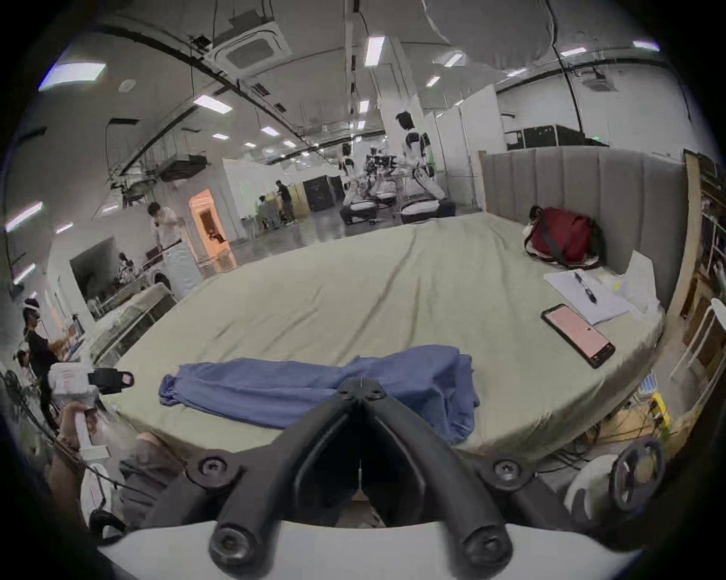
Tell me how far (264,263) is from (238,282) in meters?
0.24

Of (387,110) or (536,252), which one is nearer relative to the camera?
(536,252)

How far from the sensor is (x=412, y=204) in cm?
257.7

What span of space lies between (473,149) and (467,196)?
87.0 centimetres

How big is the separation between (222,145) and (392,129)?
5.96 meters

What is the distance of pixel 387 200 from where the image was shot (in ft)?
15.18

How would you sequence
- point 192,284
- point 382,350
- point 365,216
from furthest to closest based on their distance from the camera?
point 365,216, point 192,284, point 382,350

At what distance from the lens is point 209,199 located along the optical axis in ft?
19.02

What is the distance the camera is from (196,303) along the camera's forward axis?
0.88m

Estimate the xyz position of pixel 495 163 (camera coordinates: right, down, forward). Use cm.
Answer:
(67.1, -64.6, 82.8)

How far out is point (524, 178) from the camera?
25.83 inches

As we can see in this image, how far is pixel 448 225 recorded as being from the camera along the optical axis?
3.170ft

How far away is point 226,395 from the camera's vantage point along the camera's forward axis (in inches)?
12.39

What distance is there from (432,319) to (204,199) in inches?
333.02

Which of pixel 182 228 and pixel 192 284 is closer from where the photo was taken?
pixel 192 284

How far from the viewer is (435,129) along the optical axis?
10.804ft

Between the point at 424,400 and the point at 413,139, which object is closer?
the point at 424,400

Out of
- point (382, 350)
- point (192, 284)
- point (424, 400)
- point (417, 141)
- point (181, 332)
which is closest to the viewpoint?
point (424, 400)

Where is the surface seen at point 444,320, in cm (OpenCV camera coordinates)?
(16.0, 6.0, 40.2)

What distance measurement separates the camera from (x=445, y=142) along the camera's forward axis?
3.12m

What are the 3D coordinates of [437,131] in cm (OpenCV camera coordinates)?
(142.9, -305.0, 321.9)

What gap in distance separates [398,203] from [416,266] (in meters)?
4.51

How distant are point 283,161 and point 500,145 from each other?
23.506 ft
